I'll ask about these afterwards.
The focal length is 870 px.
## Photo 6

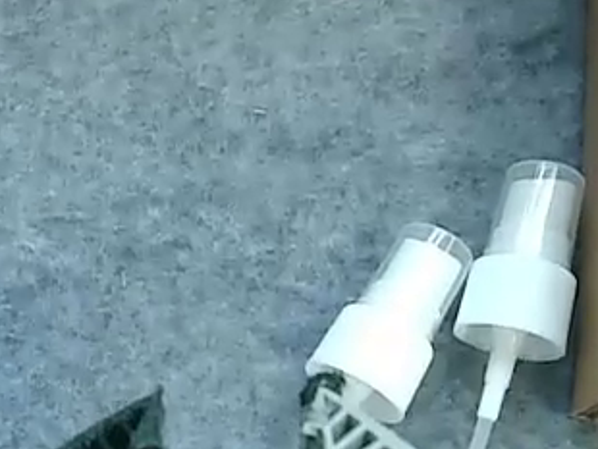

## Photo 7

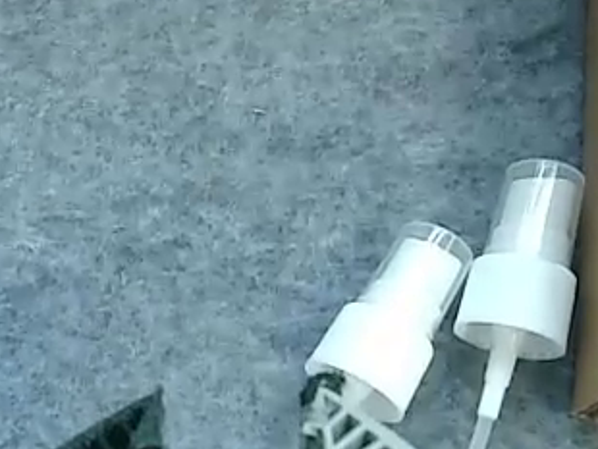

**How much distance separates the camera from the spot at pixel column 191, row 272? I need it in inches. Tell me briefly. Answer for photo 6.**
8.2 in or so.

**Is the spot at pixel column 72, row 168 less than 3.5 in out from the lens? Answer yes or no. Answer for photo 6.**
No

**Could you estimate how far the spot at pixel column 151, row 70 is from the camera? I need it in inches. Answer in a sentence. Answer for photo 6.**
The camera is 9.0 in from the spot at pixel column 151, row 70.

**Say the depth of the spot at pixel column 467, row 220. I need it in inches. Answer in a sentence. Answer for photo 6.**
It's roughly 8.4 in from the lens.

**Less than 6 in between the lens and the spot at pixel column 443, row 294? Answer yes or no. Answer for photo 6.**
No

